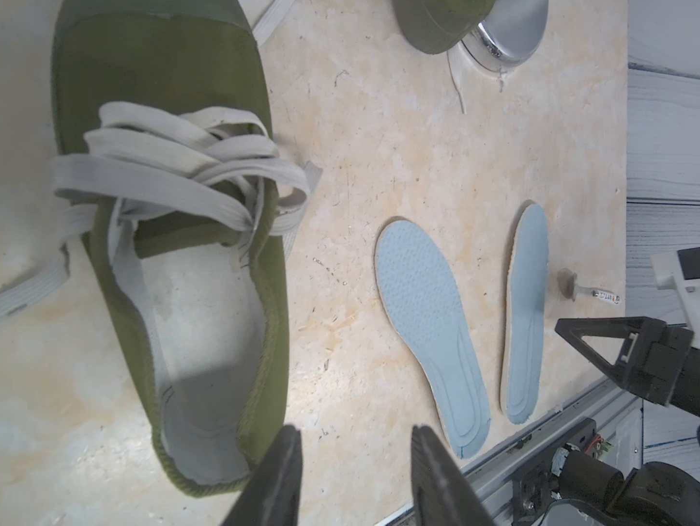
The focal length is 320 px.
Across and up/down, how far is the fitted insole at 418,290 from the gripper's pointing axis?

Move the gripper 6.6 centimeters right and 7.6 centimeters down.

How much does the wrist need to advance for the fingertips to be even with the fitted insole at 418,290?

18.8 centimeters ahead.

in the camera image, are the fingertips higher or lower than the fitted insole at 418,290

In the camera image, the fingertips appear lower than the fitted insole at 418,290.

